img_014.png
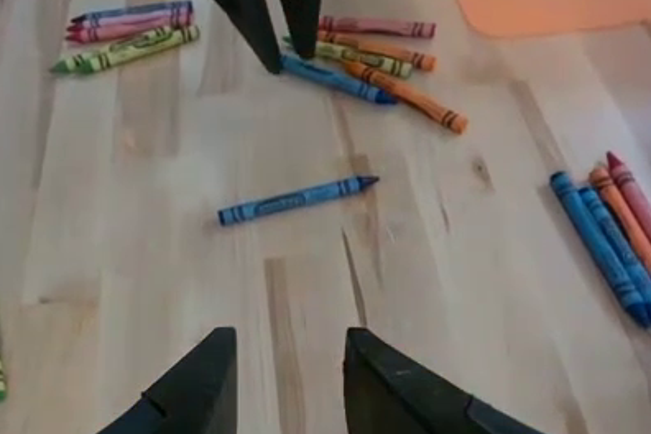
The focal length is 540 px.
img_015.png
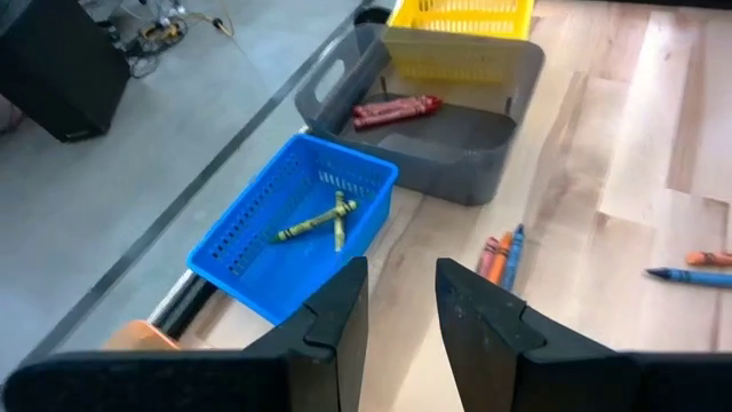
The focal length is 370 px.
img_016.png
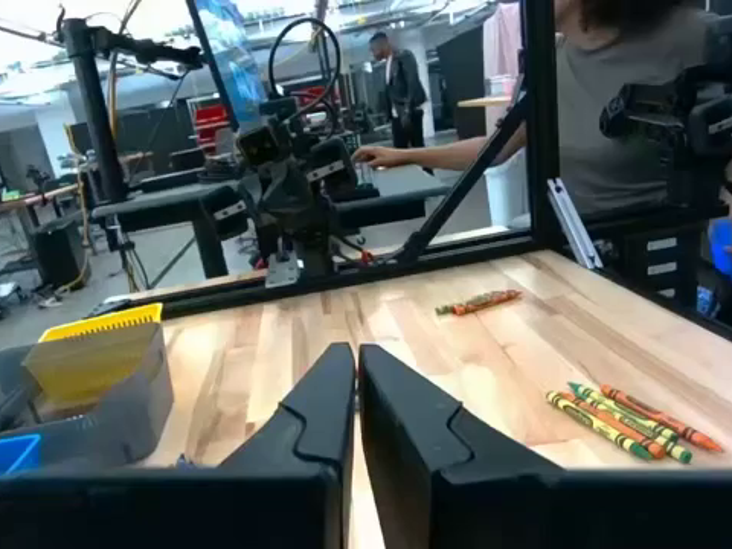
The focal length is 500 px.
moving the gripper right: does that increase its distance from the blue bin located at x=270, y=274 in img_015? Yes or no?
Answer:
Yes
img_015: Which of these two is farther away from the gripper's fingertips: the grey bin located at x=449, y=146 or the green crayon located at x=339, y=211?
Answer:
The grey bin
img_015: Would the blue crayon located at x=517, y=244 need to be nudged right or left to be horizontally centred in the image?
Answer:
Left
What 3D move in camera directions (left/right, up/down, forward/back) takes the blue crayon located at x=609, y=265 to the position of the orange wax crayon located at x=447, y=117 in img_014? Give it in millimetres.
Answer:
Left: 59 millimetres, up: 87 millimetres, forward: 56 millimetres
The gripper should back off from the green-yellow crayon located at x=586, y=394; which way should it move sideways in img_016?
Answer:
Left
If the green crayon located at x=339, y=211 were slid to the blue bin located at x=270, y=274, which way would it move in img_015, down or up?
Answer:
Down
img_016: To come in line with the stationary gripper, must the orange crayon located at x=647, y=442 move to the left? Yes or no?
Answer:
Yes
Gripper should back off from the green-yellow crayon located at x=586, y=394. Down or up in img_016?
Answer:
Up
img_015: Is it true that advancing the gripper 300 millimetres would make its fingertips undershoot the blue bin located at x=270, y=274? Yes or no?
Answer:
No
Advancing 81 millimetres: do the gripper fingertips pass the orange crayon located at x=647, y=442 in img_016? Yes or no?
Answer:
No
